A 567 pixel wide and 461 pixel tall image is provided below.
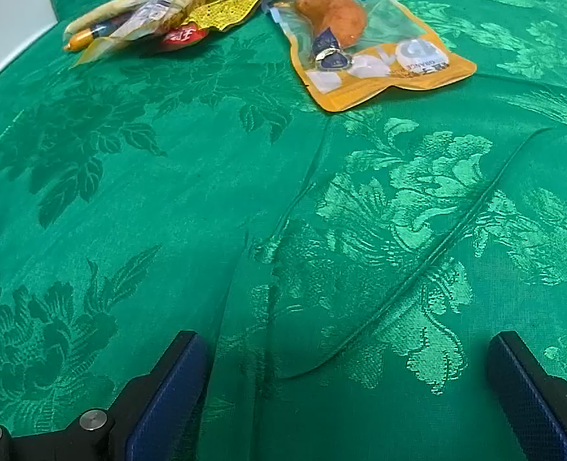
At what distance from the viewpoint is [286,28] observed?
0.246 metres

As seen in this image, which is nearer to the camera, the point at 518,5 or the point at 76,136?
the point at 76,136

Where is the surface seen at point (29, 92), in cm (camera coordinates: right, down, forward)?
(-21.9, -11.3, 27.5)

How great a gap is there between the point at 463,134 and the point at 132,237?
0.154m

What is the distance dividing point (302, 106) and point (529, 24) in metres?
0.215

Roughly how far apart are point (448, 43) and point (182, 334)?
0.234 meters

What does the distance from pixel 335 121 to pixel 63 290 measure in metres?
0.143

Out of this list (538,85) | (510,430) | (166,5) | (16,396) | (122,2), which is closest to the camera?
(510,430)

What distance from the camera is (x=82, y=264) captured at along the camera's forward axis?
0.153 meters

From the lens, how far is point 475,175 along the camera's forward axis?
0.502 ft

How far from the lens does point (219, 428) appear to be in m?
0.108

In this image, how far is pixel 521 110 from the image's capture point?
176 mm

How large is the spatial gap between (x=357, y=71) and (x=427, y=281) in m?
0.128

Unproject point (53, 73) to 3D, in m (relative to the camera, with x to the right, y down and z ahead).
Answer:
(-0.204, -0.132, 0.288)

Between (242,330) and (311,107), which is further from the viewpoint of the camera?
(311,107)

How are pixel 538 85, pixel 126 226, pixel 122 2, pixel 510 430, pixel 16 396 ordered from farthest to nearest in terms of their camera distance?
1. pixel 122 2
2. pixel 538 85
3. pixel 126 226
4. pixel 16 396
5. pixel 510 430

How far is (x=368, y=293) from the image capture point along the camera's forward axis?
0.128m

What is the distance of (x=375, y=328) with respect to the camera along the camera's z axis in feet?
0.395

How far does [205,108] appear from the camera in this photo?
8.16 inches

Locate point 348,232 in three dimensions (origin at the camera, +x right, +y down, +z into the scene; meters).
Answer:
(0.024, 0.001, 0.144)

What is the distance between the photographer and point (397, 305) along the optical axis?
12.4 cm

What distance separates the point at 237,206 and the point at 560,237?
130mm

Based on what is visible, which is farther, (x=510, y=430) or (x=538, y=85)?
(x=538, y=85)
